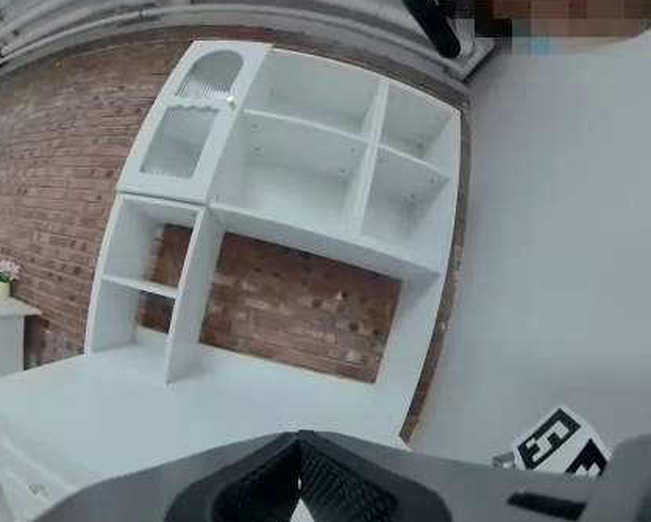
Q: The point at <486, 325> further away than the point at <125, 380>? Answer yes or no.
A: yes
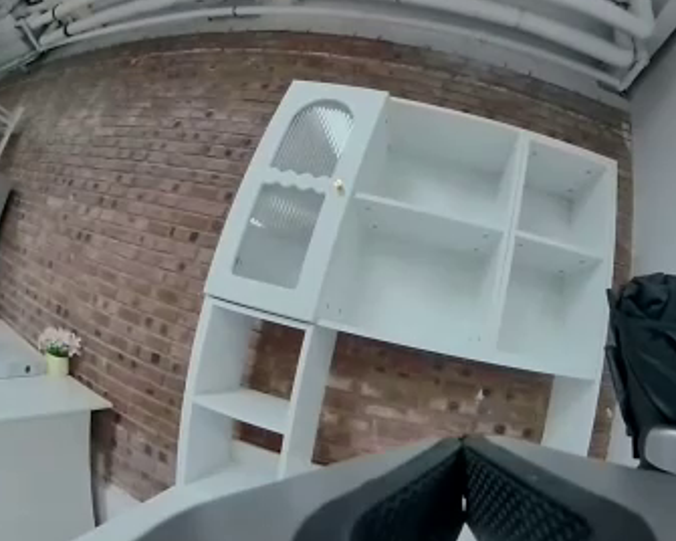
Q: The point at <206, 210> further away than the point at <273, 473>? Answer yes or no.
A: yes
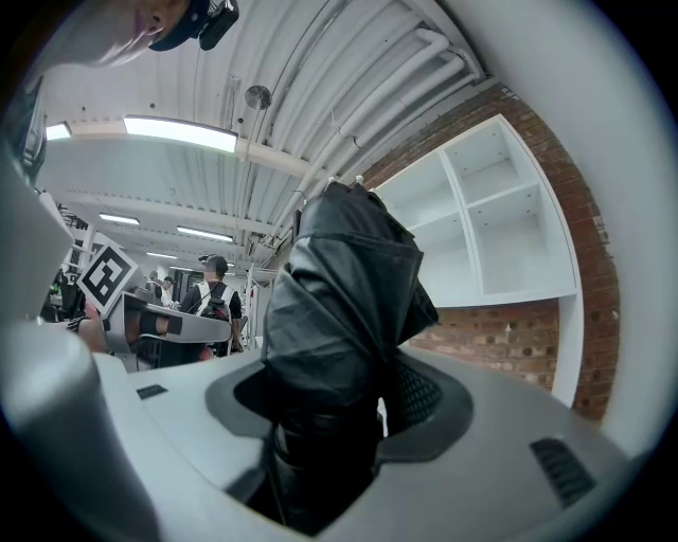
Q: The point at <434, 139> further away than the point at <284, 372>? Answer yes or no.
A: yes
